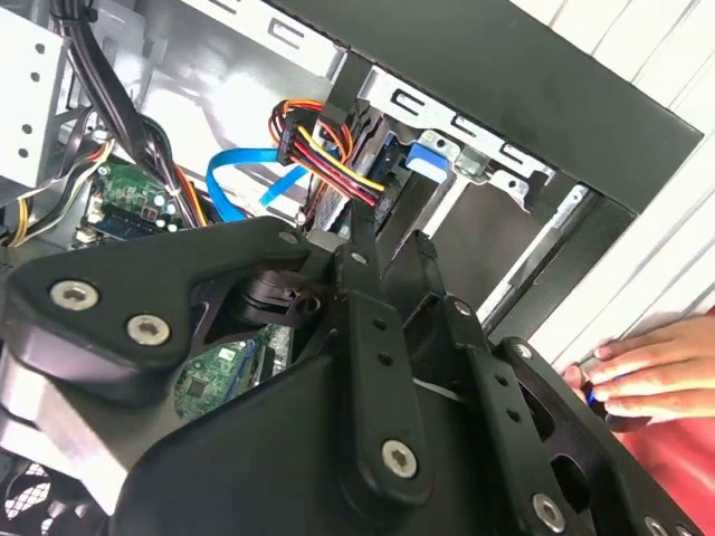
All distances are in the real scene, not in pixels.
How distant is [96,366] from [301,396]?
0.105ft

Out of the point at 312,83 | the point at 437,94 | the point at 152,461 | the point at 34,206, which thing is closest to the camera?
the point at 152,461

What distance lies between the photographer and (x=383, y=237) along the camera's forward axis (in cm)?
20.2

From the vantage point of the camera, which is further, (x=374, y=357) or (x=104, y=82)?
(x=104, y=82)

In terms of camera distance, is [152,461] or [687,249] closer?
[152,461]

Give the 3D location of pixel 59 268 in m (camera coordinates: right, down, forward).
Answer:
(-0.048, 0.001, 0.071)

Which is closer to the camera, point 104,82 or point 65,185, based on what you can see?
point 104,82

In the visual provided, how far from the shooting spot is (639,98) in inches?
6.14

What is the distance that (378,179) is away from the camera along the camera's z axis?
0.190 meters

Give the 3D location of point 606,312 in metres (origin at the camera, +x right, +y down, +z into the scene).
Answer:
(0.240, 0.046, 0.422)

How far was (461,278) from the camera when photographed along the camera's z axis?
275 mm

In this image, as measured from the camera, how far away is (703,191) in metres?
0.364

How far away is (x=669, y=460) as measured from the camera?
0.554 meters

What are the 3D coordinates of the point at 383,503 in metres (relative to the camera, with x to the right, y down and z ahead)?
(0.004, 0.033, 0.060)

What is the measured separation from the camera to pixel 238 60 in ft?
1.001

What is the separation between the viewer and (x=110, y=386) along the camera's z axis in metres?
0.066

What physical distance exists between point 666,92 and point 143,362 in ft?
1.303

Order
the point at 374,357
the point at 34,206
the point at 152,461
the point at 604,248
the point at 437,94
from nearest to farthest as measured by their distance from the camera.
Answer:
the point at 152,461 → the point at 374,357 → the point at 437,94 → the point at 604,248 → the point at 34,206

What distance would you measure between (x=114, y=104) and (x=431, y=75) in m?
0.142

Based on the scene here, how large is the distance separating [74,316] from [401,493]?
5.3 centimetres

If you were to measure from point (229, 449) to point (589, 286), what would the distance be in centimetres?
41.6

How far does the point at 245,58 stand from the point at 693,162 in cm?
35.6

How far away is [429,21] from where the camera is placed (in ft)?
0.467
